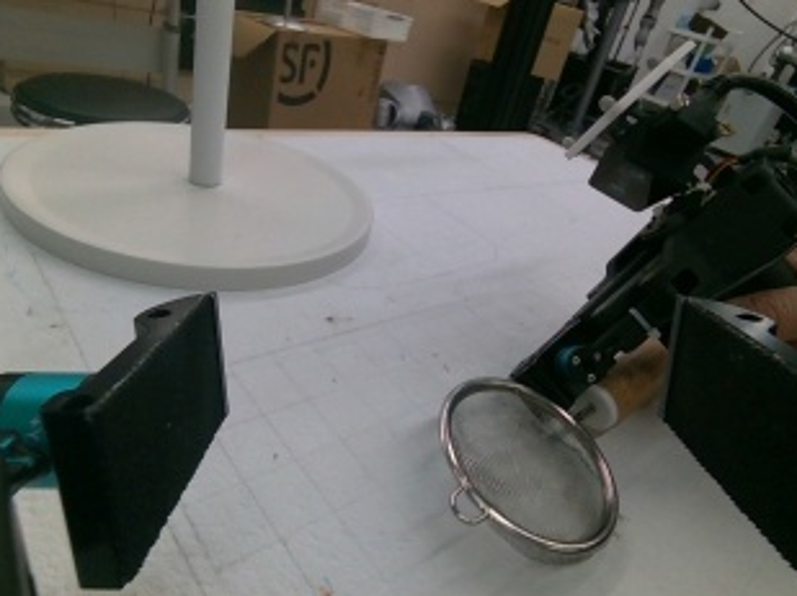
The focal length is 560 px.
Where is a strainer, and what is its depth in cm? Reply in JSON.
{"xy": [524, 457], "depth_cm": 22.1}
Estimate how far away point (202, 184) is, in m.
0.334
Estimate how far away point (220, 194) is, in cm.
33.2
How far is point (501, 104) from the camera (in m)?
1.433
